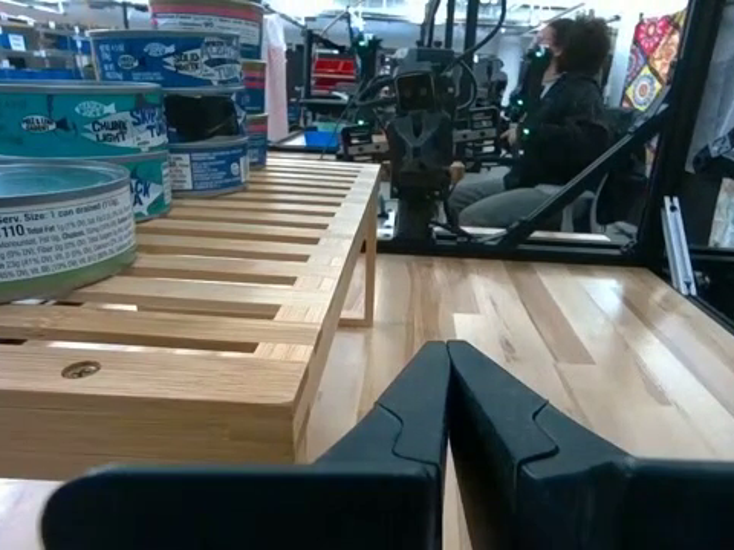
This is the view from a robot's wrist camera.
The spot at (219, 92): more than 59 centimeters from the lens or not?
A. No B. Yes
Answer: A.
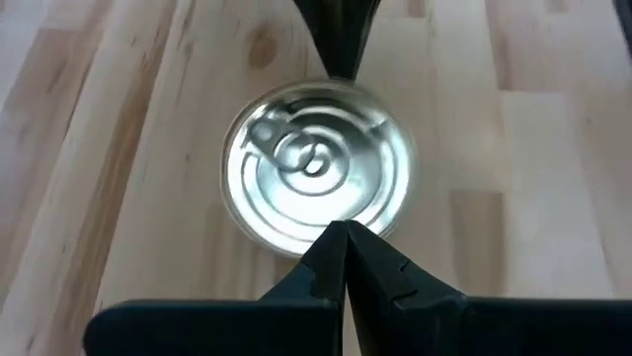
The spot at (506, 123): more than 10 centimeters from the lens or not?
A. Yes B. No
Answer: A.
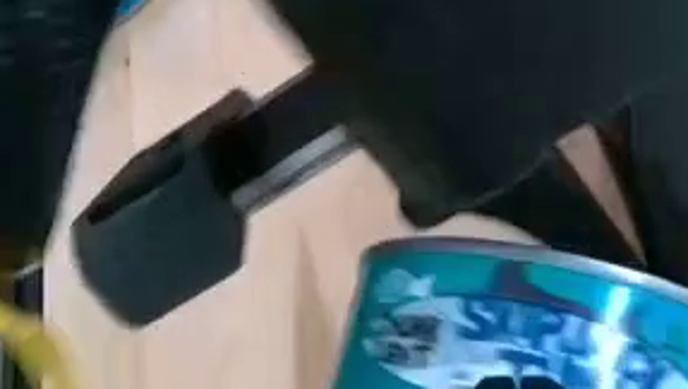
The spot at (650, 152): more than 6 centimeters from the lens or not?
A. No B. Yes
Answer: B.
